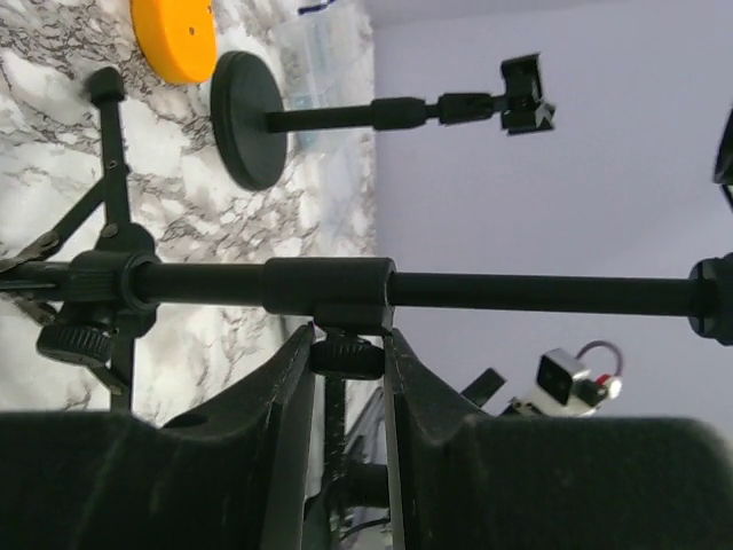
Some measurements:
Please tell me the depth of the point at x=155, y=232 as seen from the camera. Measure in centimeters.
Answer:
26.6 centimeters.
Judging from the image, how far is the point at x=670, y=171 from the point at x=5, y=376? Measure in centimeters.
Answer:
96.9 centimeters.
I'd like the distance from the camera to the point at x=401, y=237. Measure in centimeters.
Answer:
92.3 centimeters.
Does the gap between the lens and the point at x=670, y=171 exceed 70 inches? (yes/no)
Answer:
No.
